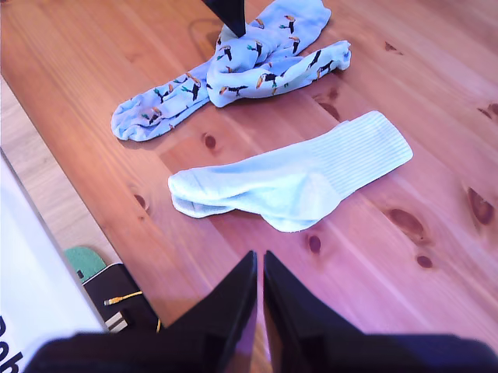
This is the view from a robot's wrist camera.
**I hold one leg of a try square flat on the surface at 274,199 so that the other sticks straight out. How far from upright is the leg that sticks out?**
About 36 deg

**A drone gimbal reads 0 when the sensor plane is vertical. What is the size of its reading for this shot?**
About 63 deg

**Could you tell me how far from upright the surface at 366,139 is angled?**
About 76 deg

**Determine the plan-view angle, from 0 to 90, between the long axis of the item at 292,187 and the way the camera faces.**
About 64 deg

